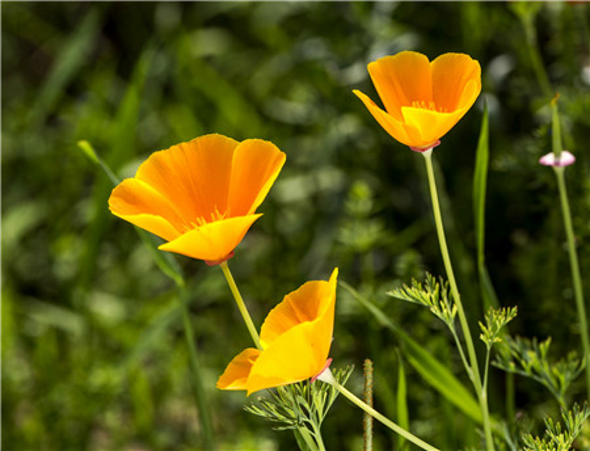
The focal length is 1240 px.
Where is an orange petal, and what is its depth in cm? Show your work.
Pixel: (211, 239)
Endpoints: (159, 248), (261, 215)
Apparent size = √((261 - 159)² + (248 - 215)²) = 107 px
Physical size ≈ 2.9 cm
Distance = focal length · physical size / apparent size = 1240 · 2.9 / 107 = 33.6 cm
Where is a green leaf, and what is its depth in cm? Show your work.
Pixel: (424, 362)
Endpoints: (341, 281), (480, 422)
Apparent size = √((480 - 341)² + (422 - 281)²) = 198 px
Physical size ≈ 6.6 cm
Distance = focal length · physical size / apparent size = 1240 · 6.6 / 198 = 41.3 cm
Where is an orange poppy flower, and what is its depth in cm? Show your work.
Pixel: (199, 194)
Endpoints: (116, 215), (282, 165)
Apparent size = √((282 - 116)² + (215 - 165)²) = 173 px
Physical size ≈ 5.1 cm
Distance = focal length · physical size / apparent size = 1240 · 5.1 / 173 = 36.6 cm
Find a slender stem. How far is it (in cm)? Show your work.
Pixel: (240, 304)
Endpoints: (222, 262), (260, 348)
Apparent size = √((260 - 222)² + (348 - 262)²) = 94 px
Physical size ≈ 2.5 cm
Distance = focal length · physical size / apparent size = 1240 · 2.5 / 94 = 33.0 cm
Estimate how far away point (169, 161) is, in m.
0.364
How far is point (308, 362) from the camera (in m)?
0.322
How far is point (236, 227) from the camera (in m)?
0.332
